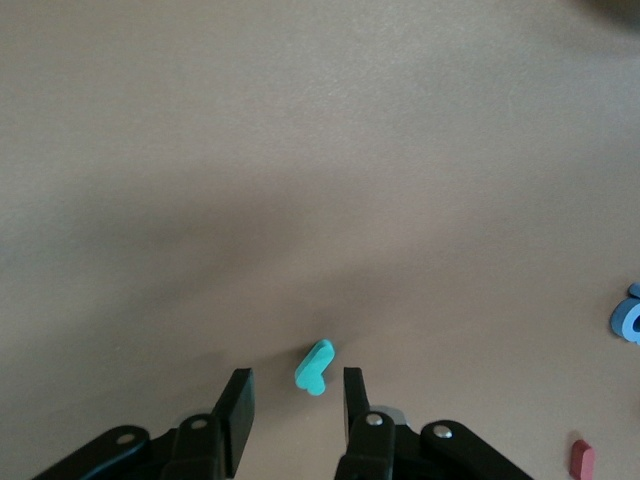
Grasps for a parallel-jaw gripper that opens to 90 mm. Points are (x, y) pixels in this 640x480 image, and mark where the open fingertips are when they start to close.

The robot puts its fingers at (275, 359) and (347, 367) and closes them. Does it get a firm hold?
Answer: Yes

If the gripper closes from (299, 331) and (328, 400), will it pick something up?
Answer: Yes

